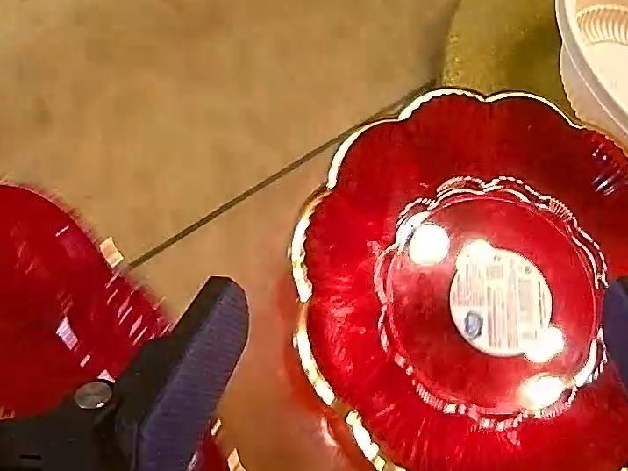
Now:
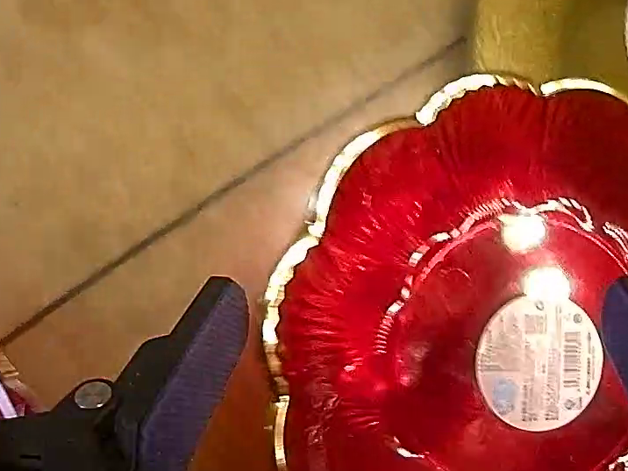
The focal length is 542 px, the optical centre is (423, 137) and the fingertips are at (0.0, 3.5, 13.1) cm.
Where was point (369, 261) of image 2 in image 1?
[362, 225]
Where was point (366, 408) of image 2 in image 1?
[364, 332]
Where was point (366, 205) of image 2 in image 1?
[358, 183]
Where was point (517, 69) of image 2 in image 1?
[470, 86]
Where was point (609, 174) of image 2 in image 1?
[547, 161]
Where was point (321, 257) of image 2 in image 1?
[325, 224]
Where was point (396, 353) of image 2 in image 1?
[386, 293]
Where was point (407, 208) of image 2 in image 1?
[390, 185]
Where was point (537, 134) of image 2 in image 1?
[487, 131]
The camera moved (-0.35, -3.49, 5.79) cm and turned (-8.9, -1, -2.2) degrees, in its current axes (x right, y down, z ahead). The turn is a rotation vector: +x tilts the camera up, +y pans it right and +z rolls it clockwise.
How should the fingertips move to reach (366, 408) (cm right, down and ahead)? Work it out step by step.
Same point in image 1: (364, 332)
Lens distortion: too large to triangulate
Estimated depth ≈ 12.6 cm
Right of the camera ≈ -1.5 cm
Down from the camera ≈ 6.9 cm
Offset = (right, down, depth) − fingertips = (-1.5, 6.9, 12.6) − (0.0, 3.5, 13.1) = (-1.5, 3.4, -0.5) cm
If I closed now, would that point be between the fingertips? no
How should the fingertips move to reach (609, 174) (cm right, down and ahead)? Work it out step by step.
Same point in image 1: (547, 161)
Lens distortion: small
With the camera's turn undone = (547, 161) rotated by (8.9, 1, 2.2) degrees = (558, 81)
Parallax in y = 81 − 174 = -93 px
Pixels from centre = 81 − 137 = -56 px
Depth = (focal length × move down − pixels from centre × move ahead) / parallax = (542 × (-3.49) − (-56) × 5.79) / (-93) = (-1891.58 − (-324.24)) / (-93) = -1567.34 / (-93) = 16.9 cm
Right of the camera ≈ 6.0 cm
Down from the camera ≈ 1.2 cm
Offset = (right, down, depth) − fingertips = (6.0, 1.2, 16.9) − (0.0, 3.5, 13.1) = (6.0, -2.3, 3.8) cm
If I closed now, would that point be between the fingertips? no
